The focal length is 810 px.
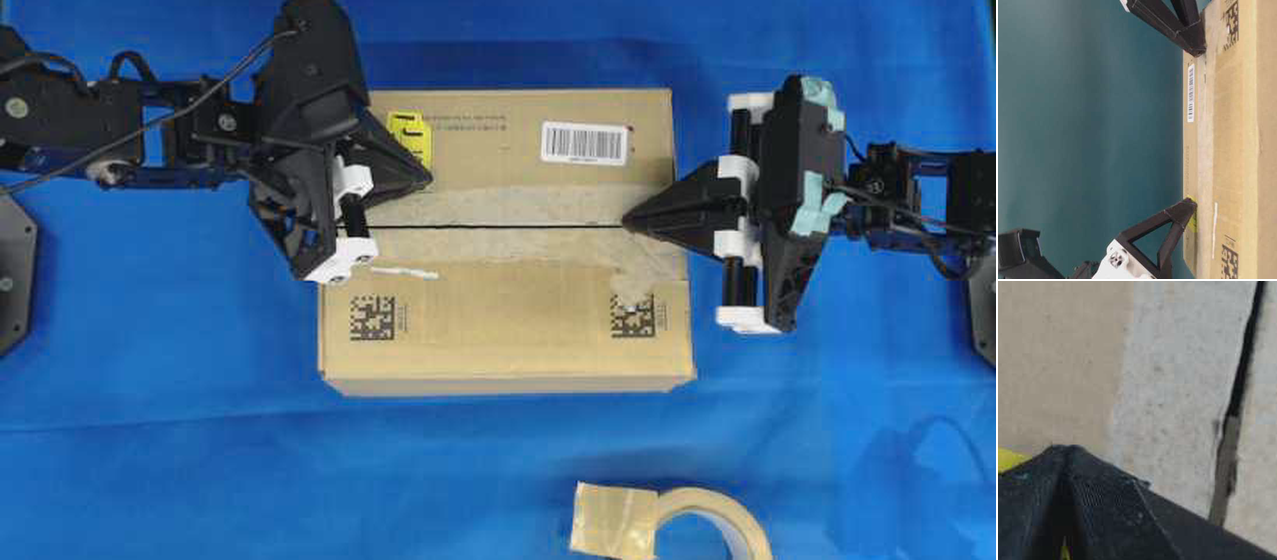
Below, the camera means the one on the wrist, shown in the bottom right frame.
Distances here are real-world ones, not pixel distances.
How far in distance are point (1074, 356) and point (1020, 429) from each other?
0.020 m

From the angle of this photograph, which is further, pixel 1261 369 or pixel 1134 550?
pixel 1261 369

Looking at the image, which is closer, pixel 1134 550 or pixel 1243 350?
pixel 1134 550

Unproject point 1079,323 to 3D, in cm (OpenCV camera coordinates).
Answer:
(-1.2, -2.1, 17.2)

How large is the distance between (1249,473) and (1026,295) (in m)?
0.060

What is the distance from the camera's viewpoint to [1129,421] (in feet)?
0.551

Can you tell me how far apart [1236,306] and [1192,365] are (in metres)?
0.018

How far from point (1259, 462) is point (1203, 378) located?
2.1cm

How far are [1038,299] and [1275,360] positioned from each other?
0.053m

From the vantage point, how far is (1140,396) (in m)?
0.170

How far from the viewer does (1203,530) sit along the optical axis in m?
0.098

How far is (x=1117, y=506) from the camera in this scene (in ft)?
0.360

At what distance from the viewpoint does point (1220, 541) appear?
0.303 feet

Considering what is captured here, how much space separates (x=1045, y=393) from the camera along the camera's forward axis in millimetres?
166

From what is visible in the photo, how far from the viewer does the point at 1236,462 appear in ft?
0.560

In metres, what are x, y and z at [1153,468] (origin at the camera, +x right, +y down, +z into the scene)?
(0.003, 0.010, 0.166)

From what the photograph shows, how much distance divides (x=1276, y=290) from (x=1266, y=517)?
5.2 cm

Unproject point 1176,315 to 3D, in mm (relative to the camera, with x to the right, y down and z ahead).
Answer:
(8, -23, 177)

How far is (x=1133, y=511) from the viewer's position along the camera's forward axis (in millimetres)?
107

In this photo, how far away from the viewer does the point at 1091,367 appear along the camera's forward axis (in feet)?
0.557
